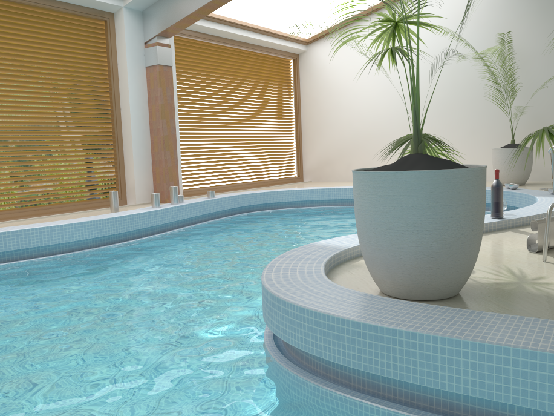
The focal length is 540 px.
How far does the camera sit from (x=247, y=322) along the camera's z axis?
323 cm

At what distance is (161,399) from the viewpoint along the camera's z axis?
88.7 inches

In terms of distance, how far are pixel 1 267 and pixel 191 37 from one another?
5.91 metres

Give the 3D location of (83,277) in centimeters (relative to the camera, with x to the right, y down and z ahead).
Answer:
(-168, 60, 462)

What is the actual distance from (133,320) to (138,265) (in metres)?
1.76

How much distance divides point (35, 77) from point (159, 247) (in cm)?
345

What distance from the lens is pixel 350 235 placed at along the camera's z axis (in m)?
4.20

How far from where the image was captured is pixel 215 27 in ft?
32.4

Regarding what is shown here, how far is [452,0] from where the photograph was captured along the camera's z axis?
10538 millimetres

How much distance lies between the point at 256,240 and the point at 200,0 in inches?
149

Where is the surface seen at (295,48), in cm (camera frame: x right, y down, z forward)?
(42, -361, 1216)

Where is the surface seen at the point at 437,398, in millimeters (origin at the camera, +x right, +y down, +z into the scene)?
(616, 729, 2078)

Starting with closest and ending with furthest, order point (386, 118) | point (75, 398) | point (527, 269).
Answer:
point (75, 398) < point (527, 269) < point (386, 118)

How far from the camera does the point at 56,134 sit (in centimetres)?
783

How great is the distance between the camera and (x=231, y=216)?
8656mm

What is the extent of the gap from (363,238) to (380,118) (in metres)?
9.35

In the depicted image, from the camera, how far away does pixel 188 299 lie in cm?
380

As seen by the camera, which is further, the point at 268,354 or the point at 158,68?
the point at 158,68

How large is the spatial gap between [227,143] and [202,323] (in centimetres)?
798

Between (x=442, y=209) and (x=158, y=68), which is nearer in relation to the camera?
(x=442, y=209)

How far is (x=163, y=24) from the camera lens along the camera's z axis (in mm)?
8212

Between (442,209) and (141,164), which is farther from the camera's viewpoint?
(141,164)

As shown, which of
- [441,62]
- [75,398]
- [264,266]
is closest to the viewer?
[75,398]
